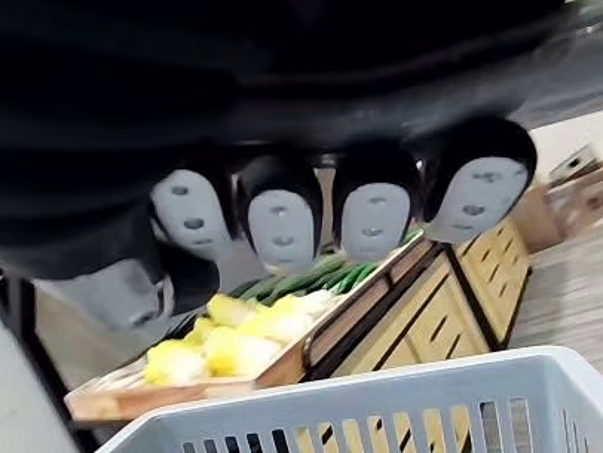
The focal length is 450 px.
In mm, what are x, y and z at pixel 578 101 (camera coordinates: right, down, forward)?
(40, -18, 69)

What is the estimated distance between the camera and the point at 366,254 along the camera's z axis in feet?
0.289

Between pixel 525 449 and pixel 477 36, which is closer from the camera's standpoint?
pixel 477 36

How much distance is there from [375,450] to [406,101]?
0.255 metres

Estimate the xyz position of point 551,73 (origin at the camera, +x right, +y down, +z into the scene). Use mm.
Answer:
(35, -21, 67)

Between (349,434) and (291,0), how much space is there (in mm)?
268

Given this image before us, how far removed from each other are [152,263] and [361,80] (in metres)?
0.048

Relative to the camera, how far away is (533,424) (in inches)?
9.17

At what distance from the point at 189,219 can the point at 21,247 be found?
0.087ft

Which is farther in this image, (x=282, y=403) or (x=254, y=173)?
(x=282, y=403)

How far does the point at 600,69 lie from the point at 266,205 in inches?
1.99

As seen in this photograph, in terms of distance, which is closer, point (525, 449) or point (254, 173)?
point (254, 173)

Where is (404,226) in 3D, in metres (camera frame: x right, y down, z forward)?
(0.018, 0.000, 0.081)

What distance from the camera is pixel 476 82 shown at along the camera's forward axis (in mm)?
68

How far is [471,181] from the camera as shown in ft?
0.242

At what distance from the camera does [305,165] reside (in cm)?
7.6

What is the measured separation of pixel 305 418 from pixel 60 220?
0.242m

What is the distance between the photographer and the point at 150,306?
0.087 metres

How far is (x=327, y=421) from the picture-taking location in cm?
27.1

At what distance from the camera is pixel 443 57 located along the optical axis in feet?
0.221

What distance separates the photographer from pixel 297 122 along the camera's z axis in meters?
0.070
